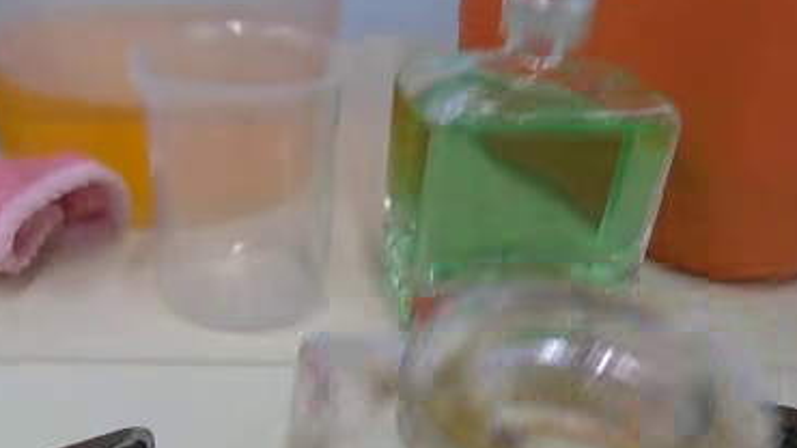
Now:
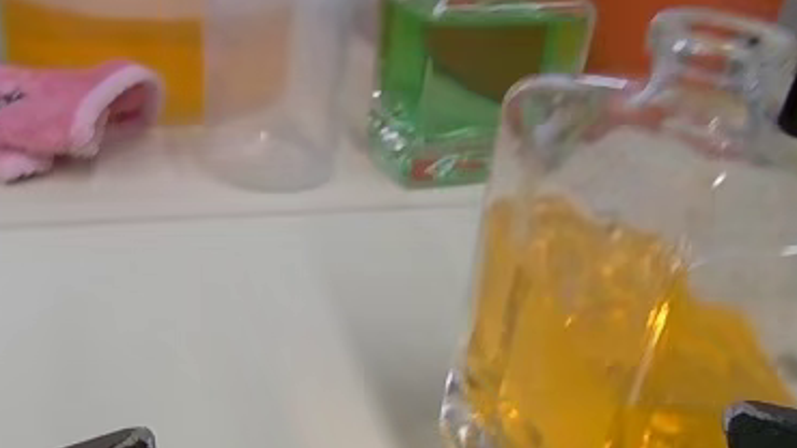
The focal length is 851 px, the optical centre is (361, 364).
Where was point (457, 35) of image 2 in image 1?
[482, 144]
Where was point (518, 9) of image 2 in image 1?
[568, 113]
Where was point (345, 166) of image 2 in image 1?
[339, 295]
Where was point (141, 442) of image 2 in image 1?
on the gripper
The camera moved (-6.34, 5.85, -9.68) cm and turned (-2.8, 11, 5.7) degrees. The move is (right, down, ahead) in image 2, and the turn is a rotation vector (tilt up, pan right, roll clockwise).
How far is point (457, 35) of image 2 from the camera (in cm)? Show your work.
Same point in image 1: (482, 144)
Lens distortion: small
Corrected for the turn = (482, 144) rotated by (2.8, -11, -5.7) degrees = (294, 98)
Disparity in x = 294 - 457 = -163 px
Pixels from centre = 294 - 361 = -67 px
Depth = (focal length * move right - pixels from centre * move ahead) / disparity = (851 * (-6.34) - (-67) * (-9.68)) / (-163) = (-5395.34 - 648.56) / (-163) = -6043.9 / (-163) = 37.1 cm
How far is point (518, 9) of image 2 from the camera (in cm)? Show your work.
Same point in image 1: (568, 113)
Lens distortion: small
Corrected for the turn = (568, 113) rotated by (2.8, -11, -5.7) degrees = (375, 63)
Disparity in x = 375 - 518 = -143 px
Pixels from centre = 375 - 361 = 14 px
Depth = (focal length * move right - pixels from centre * move ahead) / disparity = (851 * (-6.34) - 14 * (-9.68)) / (-143) = (-5395.34 - (-135.52)) / (-143) = -5259.82 / (-143) = 36.8 cm
